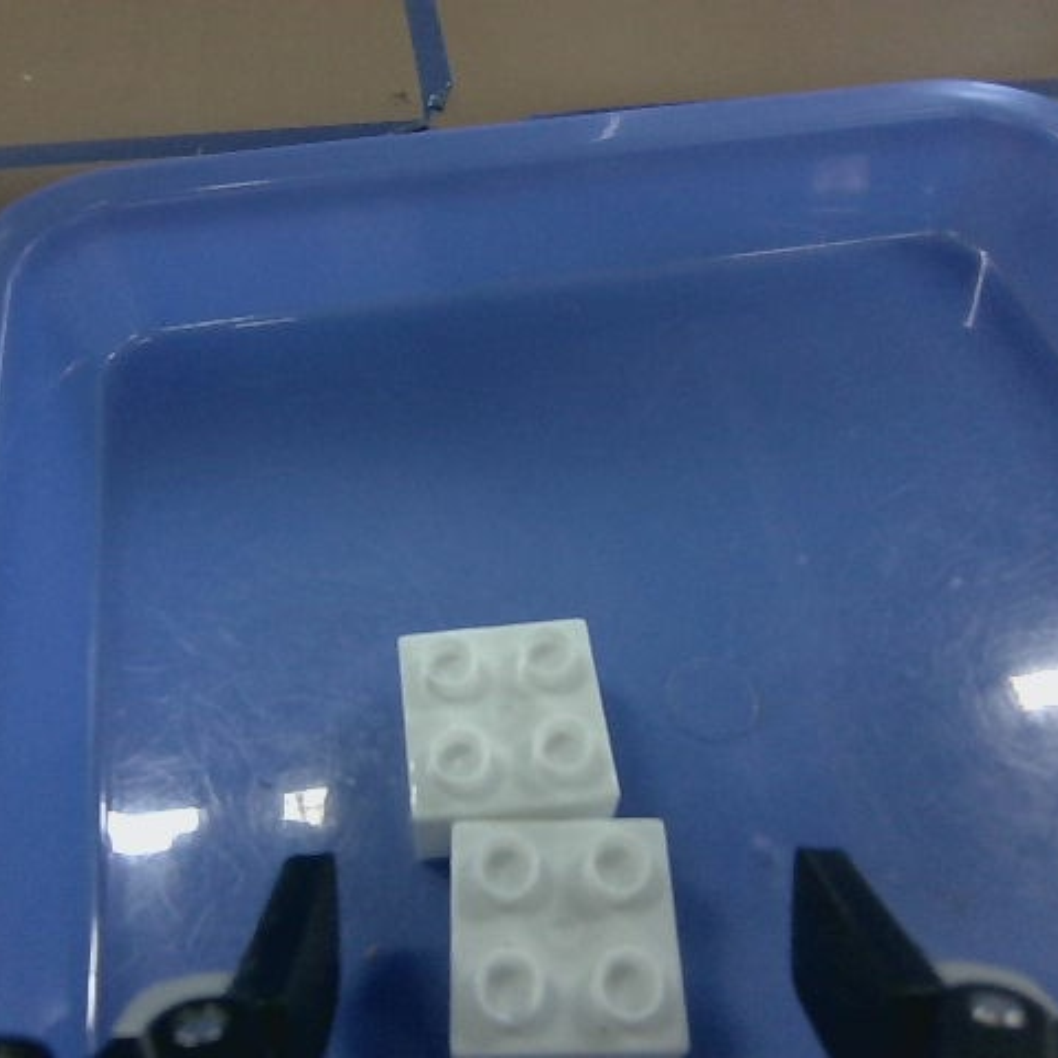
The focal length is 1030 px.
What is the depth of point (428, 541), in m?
0.207
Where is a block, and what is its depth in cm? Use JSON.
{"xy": [563, 959], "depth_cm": 14.3}
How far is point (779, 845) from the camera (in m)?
0.171
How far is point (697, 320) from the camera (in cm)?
24.5
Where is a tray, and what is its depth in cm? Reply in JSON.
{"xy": [794, 391], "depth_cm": 23.2}
